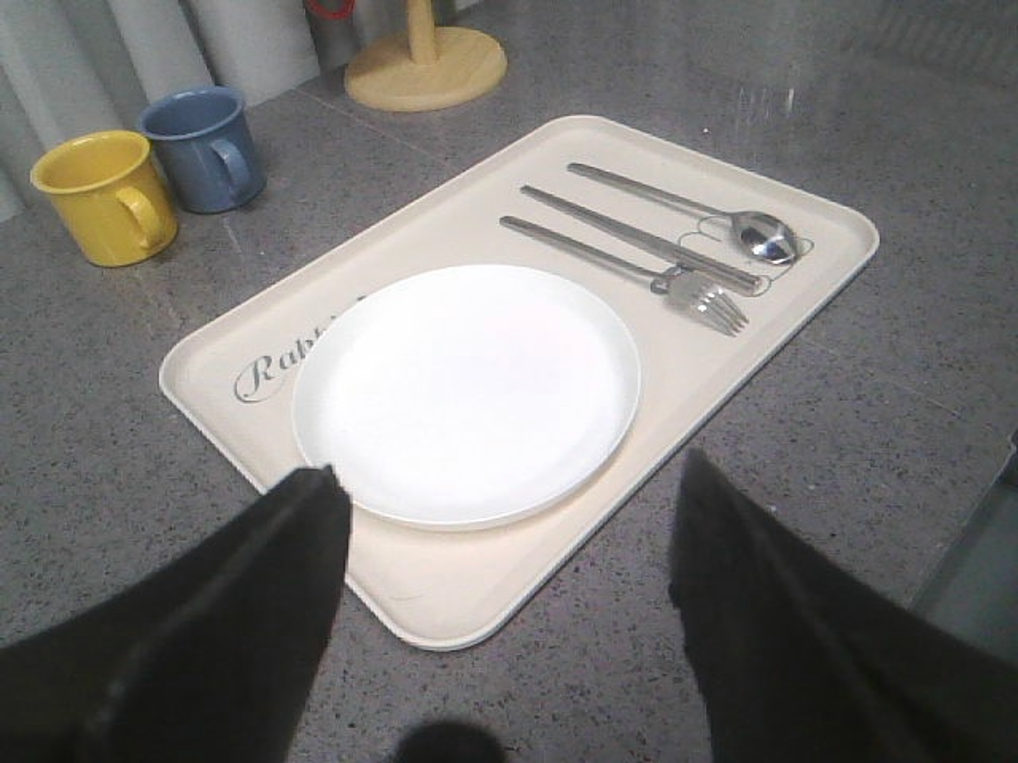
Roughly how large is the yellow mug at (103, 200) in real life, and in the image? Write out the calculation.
True span ≈ 9.2 cm
Edge pixels: (81, 137), (127, 265)
Apparent span = √((127 − 81)² + (265 − 137)²) = 136 px
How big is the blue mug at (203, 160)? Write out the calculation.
True span ≈ 9.1 cm
Edge pixels: (185, 91), (217, 211)
Apparent span = √((217 − 185)² + (211 − 91)²) = 124 px
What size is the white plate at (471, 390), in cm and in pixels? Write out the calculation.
True span ≈ 18.3 cm
Edge pixels: (294, 407), (639, 387)
Apparent span = √((639 − 294)² + (407 − 387)²) = 346 px
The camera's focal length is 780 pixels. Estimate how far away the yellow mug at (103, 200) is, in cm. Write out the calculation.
Depth = focal length × true span ÷ apparent span = 780 × 9.2 ÷ 136 = 52.8 cm
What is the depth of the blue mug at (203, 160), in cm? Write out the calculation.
Depth = focal length × true span ÷ apparent span = 780 × 9.1 ÷ 124 = 57.2 cm
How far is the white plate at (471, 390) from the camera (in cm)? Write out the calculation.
Depth = focal length × true span ÷ apparent span = 780 × 18.3 ÷ 346 = 41.3 cm
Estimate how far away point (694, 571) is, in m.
0.112
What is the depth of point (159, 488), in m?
0.406
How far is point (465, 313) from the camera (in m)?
0.471
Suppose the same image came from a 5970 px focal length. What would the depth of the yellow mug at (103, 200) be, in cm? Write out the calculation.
Depth = focal length × true span ÷ apparent span = 5970 × 9.2 ÷ 136 = 403.9 cm
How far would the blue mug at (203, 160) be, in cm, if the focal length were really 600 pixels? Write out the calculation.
Depth = focal length × true span ÷ apparent span = 600 × 9.1 ÷ 124 = 44.0 cm
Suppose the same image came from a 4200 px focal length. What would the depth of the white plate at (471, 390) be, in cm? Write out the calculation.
Depth = focal length × true span ÷ apparent span = 4200 × 18.3 ÷ 346 = 222.1 cm
